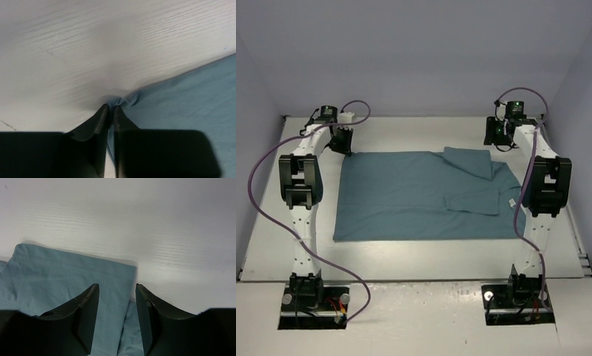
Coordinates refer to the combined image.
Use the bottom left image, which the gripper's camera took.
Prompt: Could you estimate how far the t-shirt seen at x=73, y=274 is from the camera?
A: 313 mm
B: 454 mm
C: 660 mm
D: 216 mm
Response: D

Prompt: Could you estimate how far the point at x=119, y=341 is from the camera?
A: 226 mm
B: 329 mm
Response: A

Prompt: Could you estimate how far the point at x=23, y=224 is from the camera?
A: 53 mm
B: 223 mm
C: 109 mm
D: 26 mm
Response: B

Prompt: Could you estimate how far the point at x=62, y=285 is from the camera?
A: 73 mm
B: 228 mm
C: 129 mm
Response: B

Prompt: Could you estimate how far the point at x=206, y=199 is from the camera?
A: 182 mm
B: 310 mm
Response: A

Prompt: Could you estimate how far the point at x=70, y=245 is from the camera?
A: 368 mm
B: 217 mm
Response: B

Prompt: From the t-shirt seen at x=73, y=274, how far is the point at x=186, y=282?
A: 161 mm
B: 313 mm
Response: A

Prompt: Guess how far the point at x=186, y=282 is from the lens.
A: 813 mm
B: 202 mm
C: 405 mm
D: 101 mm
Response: B

